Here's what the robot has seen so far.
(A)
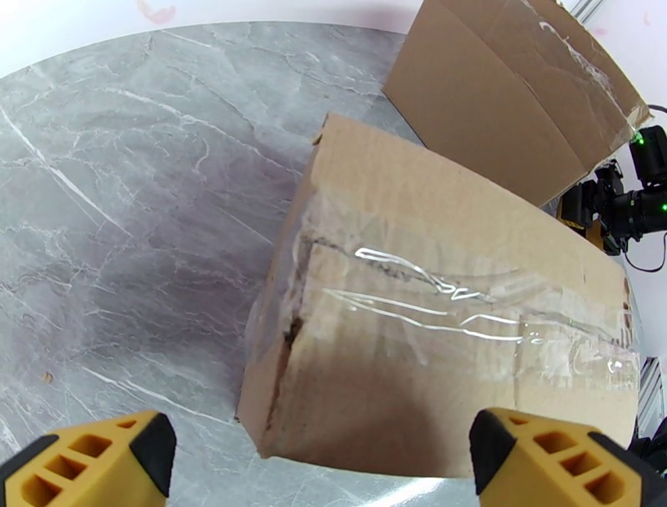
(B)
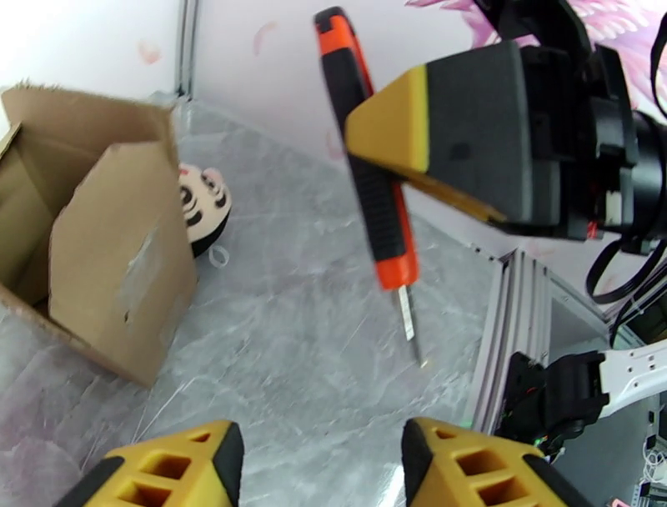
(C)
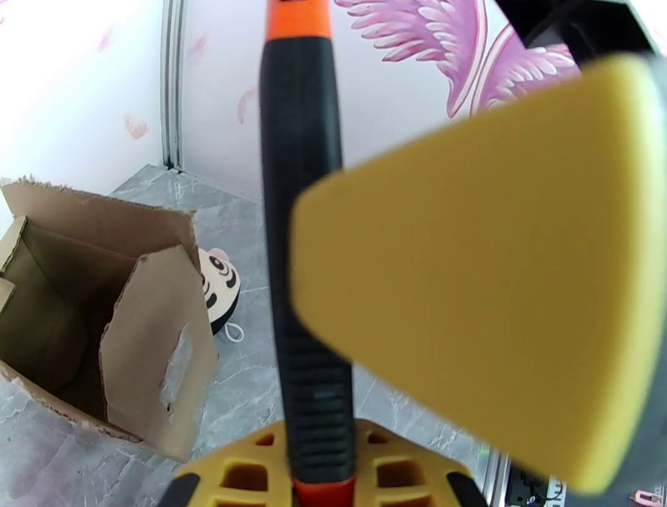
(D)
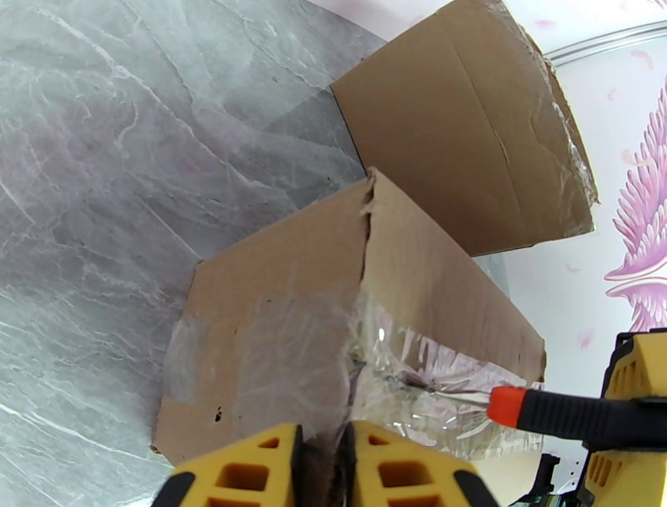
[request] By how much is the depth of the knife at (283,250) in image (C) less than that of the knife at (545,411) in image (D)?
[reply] 1.0 inches
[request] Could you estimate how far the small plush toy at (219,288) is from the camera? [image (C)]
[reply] 14.2 inches
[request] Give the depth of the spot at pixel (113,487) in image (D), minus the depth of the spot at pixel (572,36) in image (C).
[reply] 3.3 inches
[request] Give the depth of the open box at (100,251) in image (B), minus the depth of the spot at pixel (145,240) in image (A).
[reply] -3.8 inches
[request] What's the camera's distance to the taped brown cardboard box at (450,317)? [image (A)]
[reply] 4.7 inches
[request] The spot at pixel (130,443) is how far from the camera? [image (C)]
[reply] 11.4 inches
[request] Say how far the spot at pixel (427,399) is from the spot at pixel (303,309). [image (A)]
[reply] 2.0 inches
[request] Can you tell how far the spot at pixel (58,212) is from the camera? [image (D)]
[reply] 6.6 inches
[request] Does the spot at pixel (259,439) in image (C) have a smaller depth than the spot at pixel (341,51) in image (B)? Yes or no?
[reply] yes
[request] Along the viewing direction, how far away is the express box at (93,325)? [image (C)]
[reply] 14.1 inches
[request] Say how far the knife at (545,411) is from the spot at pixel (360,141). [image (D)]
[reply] 13.5 inches
